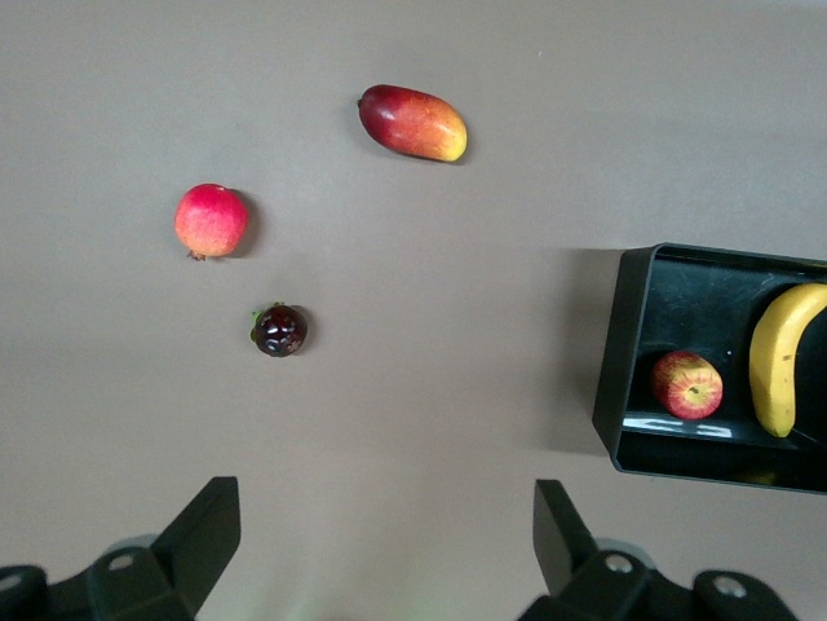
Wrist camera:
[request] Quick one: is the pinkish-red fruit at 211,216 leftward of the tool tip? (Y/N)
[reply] Y
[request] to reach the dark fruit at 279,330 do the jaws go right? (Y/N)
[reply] N
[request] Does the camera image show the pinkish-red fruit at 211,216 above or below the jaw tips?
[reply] above
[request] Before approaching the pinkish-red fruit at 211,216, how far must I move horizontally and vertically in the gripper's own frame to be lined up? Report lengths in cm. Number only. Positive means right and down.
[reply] (-20.7, -13.4)
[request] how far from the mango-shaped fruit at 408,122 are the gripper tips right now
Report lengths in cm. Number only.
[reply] 43.7
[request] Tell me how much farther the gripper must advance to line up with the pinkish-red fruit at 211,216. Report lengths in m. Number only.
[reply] 0.373
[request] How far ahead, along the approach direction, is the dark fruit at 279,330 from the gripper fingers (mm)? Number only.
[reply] 402
